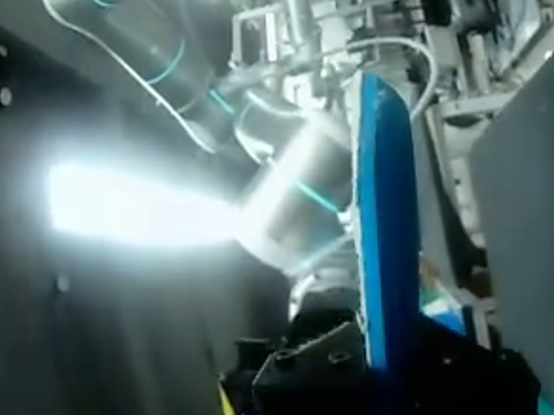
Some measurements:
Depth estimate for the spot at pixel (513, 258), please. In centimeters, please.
Roughly 48.1cm.

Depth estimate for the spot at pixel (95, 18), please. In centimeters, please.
Roughly 46.4cm.

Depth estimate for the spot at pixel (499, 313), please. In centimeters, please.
Roughly 59.5cm.

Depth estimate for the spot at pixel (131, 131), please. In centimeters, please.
Roughly 368.7cm.

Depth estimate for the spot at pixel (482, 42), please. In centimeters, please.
Roughly 223.3cm.

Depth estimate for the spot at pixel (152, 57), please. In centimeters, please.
Roughly 54.3cm.

